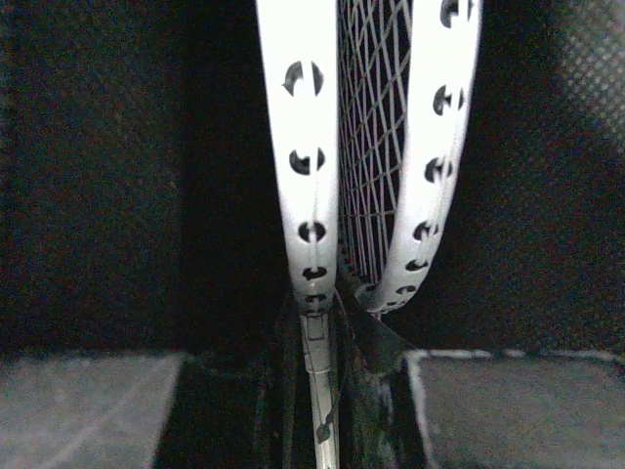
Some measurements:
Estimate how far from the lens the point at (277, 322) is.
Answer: 0.096 m
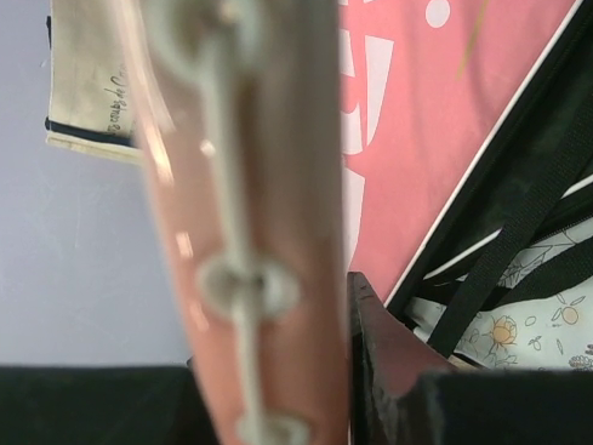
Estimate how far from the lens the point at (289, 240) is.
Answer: 0.055 m
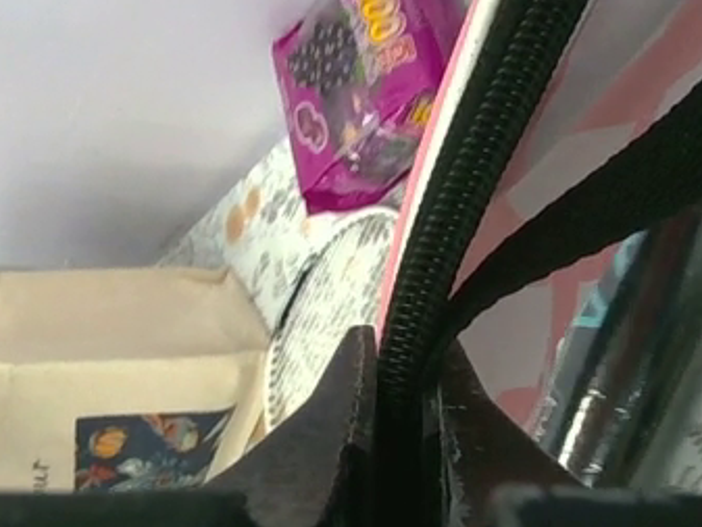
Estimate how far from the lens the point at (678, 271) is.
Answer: 0.347 m
